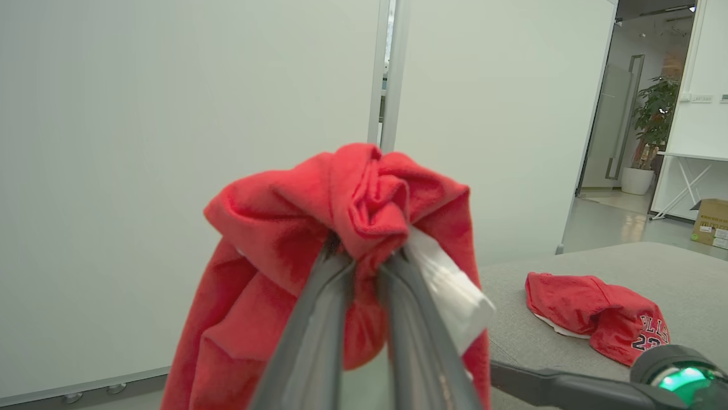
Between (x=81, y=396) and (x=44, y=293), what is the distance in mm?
304

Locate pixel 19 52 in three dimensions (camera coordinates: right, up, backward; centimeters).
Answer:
(-59.5, 26.6, -49.7)

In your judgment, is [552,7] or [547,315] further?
[552,7]

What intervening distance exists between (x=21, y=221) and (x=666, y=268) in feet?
4.902

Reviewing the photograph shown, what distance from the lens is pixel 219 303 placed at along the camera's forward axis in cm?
12.1

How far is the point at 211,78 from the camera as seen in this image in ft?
2.129

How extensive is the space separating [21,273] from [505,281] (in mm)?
1004

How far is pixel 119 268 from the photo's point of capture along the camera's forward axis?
641 millimetres

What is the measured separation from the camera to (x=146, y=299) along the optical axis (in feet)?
2.224

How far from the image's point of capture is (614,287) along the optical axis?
1.615ft

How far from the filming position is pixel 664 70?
3886mm

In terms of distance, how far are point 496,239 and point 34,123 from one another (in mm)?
1318

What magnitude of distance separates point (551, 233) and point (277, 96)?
1.253 m

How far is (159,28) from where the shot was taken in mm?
586

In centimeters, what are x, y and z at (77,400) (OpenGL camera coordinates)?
(-69.1, -47.0, -67.0)

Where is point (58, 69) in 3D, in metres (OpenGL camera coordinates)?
(-0.547, 0.246, -0.528)

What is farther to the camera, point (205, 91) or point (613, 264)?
point (613, 264)

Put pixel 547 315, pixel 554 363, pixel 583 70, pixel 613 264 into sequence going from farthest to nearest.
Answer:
1. pixel 583 70
2. pixel 613 264
3. pixel 547 315
4. pixel 554 363

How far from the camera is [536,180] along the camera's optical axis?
1.216 m

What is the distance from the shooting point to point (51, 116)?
1.765 feet

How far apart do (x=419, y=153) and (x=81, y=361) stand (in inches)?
39.02

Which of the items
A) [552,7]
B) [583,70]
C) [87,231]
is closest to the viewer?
[87,231]

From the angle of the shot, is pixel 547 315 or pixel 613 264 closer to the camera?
pixel 547 315
